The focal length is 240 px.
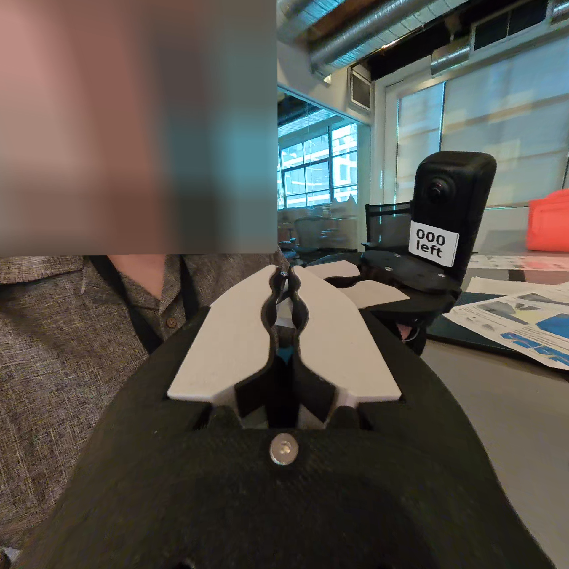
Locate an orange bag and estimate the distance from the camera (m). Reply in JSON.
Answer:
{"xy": [549, 224], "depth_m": 1.221}

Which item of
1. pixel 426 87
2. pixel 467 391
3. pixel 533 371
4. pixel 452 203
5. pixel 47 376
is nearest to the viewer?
pixel 452 203

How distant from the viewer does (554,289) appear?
66.5 cm

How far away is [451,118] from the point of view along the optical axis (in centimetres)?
384.9

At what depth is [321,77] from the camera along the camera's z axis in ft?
10.29

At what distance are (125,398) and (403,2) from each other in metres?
3.59

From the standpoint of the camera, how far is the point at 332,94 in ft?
10.98

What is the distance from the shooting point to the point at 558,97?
10.286ft

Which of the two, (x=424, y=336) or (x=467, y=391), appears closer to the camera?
(x=424, y=336)

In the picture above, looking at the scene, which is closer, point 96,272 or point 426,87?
point 96,272

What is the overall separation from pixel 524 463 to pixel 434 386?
0.35 metres

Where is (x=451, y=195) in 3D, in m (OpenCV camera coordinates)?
(0.112, -0.059, 0.159)

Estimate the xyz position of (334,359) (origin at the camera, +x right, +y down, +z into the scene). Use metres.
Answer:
(0.015, 0.023, 0.074)

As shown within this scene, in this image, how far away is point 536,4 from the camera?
2508mm

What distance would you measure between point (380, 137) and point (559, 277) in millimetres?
4477

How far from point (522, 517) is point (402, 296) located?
0.876ft

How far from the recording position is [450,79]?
3.73 m

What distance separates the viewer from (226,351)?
76mm
